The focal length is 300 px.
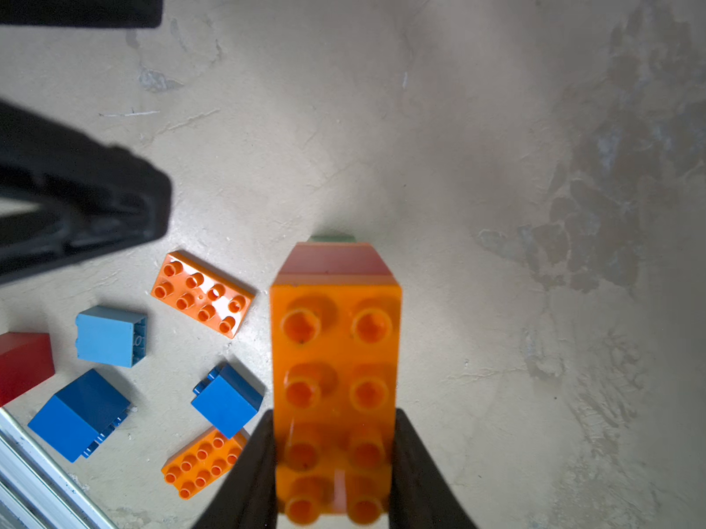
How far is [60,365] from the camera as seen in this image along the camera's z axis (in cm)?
21.3

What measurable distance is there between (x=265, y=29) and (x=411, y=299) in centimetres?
19.1

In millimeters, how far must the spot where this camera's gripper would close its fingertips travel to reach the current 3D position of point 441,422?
174

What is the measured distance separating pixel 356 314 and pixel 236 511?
4.7 cm

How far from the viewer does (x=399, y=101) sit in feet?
0.64

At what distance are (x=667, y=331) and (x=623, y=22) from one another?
0.20 meters

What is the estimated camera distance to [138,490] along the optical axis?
0.775ft

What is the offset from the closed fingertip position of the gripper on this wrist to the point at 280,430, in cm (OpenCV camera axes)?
(-1.4, -0.7, -1.3)

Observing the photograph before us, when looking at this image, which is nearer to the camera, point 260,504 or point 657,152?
point 260,504

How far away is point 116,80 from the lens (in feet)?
0.59

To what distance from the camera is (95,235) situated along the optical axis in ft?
0.18

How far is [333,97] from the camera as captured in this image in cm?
19.2

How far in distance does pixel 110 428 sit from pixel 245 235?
165 millimetres

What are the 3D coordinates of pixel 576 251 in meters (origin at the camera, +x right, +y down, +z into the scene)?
(0.155, -0.009, 0.220)

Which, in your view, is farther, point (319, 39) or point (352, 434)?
point (319, 39)

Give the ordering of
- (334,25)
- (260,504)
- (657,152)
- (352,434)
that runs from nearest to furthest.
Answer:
(260,504) < (352,434) < (334,25) < (657,152)

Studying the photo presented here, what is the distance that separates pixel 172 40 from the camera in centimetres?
17.9

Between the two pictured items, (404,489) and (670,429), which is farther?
(670,429)

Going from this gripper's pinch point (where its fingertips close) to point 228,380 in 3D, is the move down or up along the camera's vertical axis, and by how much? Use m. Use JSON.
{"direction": "down", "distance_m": 0.028}

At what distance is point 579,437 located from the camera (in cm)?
24.8

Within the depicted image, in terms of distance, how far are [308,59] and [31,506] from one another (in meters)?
0.40

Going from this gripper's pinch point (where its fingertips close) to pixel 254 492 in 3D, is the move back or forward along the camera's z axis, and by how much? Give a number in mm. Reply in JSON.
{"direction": "back", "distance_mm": 33}

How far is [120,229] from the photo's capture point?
0.06m

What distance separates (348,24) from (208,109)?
10.2 centimetres

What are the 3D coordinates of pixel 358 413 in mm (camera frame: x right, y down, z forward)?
(1, 39, 85)

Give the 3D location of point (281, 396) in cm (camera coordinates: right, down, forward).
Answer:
(-2.0, 3.4, 8.2)

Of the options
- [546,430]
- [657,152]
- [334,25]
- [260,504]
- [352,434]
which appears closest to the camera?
[260,504]
